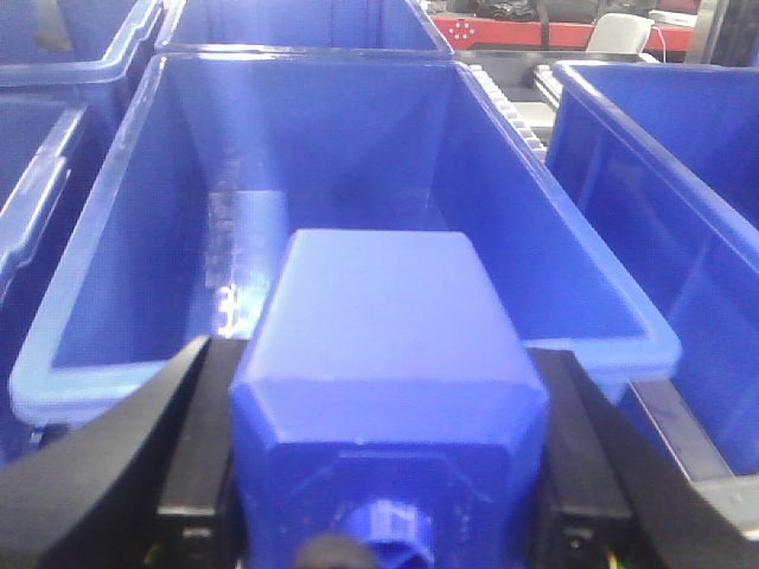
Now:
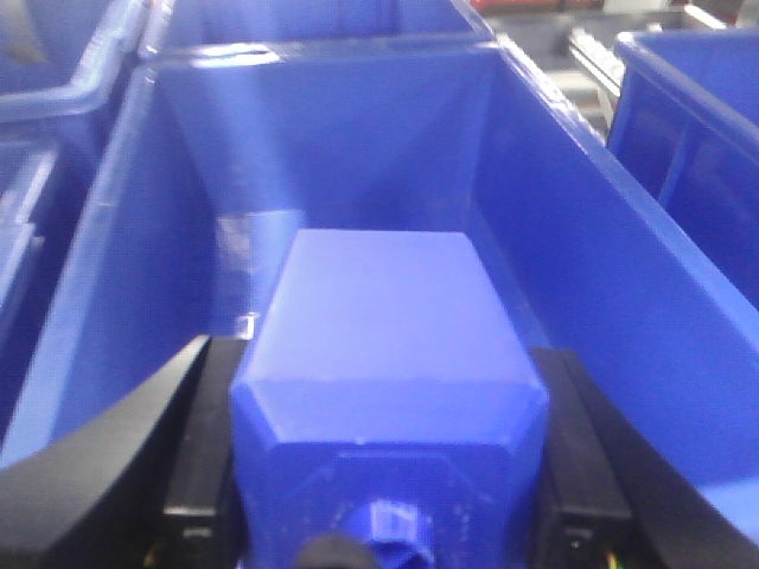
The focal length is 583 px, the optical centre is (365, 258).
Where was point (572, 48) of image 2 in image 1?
[537, 81]
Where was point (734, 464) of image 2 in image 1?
hidden
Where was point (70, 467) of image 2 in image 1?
on the gripper
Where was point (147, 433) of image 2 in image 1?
on the gripper
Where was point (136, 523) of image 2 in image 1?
on the gripper
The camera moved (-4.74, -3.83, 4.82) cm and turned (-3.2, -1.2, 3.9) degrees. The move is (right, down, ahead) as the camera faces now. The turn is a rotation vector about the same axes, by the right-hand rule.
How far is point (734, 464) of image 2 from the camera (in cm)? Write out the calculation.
Same point in image 1: hidden, so can't triangulate
Estimated depth ≈ 30.1 cm
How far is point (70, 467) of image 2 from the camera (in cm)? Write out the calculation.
Same point in image 1: it moves with the camera, so can't triangulate
Estimated depth ≈ 7.2 cm
